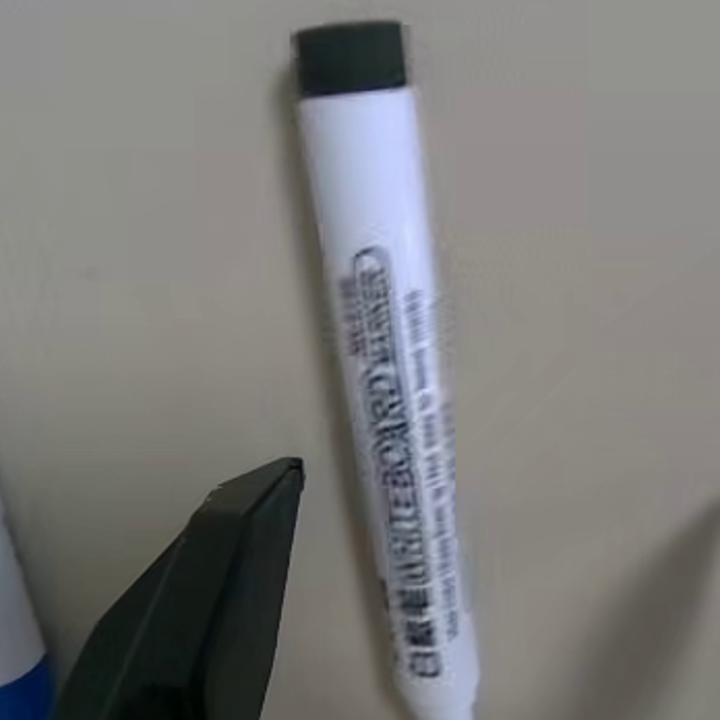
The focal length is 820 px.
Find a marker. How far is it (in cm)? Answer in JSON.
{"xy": [356, 98], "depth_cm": 11.4}
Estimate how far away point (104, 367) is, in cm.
13.4
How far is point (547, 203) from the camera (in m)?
0.133
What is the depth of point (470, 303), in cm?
13.8
